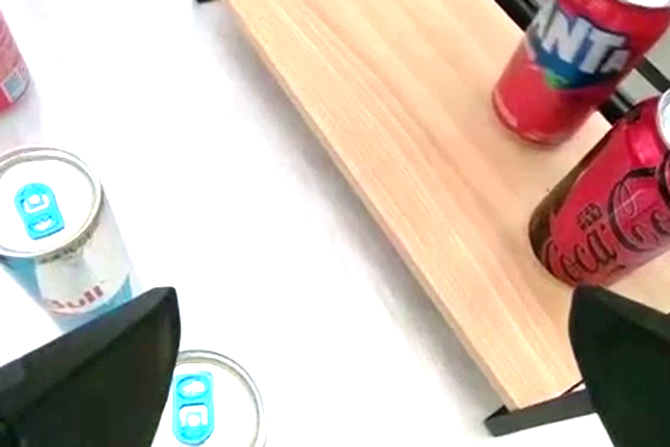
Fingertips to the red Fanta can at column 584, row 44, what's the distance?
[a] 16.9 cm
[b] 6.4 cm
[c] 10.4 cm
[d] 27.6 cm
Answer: [d]
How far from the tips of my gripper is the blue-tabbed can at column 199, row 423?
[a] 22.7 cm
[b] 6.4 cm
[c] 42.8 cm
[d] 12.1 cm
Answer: [d]
